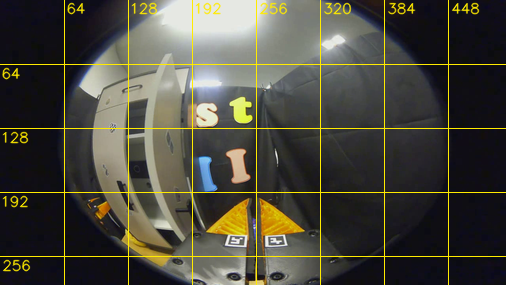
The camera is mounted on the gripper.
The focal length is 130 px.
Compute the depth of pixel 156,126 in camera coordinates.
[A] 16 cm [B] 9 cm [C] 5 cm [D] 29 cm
A
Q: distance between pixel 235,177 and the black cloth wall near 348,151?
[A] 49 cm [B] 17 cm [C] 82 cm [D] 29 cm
C
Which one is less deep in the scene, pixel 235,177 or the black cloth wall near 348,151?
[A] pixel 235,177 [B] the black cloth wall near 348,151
B
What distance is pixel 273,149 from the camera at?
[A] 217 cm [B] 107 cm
B
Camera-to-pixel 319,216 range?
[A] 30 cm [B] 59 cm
B
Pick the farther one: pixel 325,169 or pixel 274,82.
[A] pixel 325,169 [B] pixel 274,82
B
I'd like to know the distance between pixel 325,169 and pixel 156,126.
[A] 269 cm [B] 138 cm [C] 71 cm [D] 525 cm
C
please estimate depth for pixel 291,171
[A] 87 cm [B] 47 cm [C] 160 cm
A
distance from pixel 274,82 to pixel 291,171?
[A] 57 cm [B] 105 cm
B
